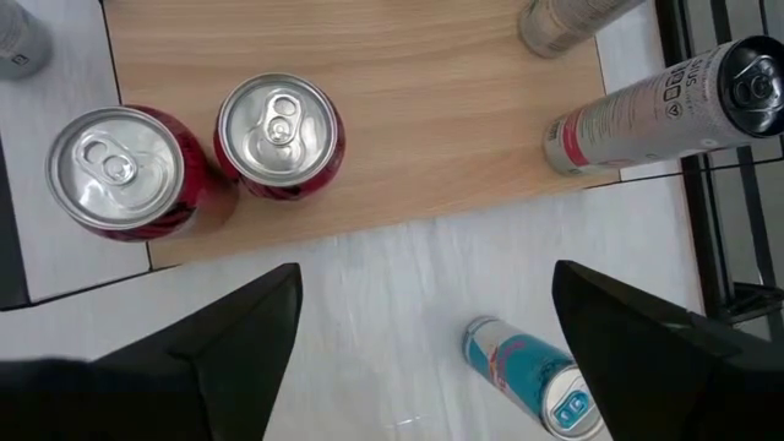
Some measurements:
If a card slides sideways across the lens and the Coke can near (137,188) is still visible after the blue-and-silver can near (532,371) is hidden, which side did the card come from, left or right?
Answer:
right
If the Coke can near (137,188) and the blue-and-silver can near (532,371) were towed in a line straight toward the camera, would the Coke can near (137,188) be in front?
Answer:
yes
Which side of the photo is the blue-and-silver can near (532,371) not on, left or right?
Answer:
left
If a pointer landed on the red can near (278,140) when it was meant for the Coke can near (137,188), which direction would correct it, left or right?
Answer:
left
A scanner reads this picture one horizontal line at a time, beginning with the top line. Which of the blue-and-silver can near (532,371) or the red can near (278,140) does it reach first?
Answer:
the red can
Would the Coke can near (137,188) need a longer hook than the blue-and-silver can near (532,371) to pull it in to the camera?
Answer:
no
